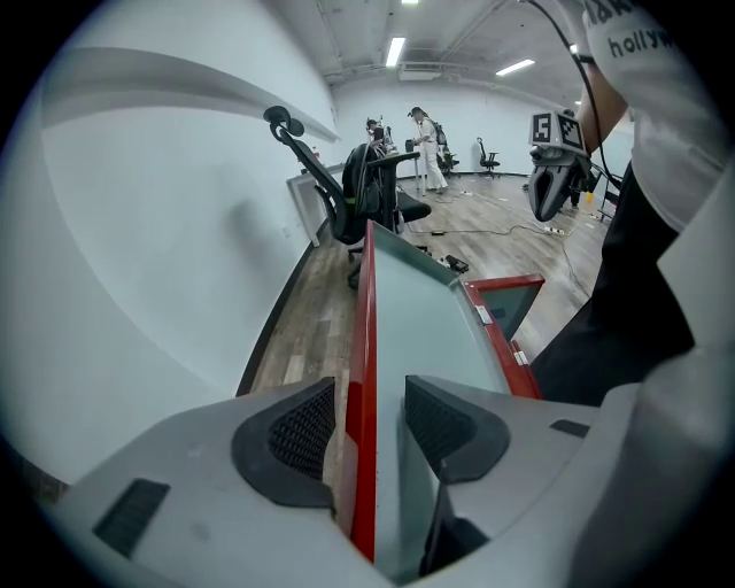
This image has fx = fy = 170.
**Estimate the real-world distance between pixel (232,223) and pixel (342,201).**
about 61.9 cm

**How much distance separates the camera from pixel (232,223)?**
about 75.7 cm

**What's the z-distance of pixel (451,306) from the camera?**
about 22.3 cm

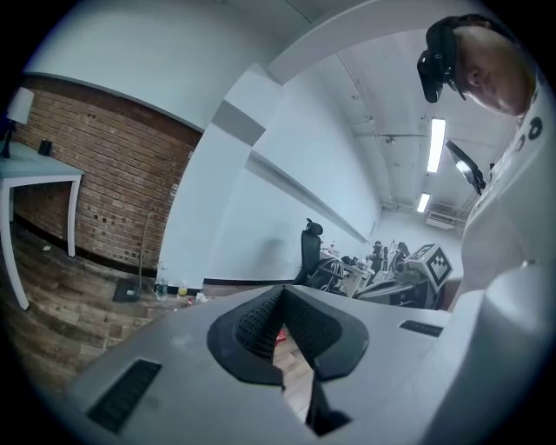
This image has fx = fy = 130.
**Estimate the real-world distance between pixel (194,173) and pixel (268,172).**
about 79.8 cm

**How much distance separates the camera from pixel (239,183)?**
about 127.0 cm

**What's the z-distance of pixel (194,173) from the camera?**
about 84.6 cm

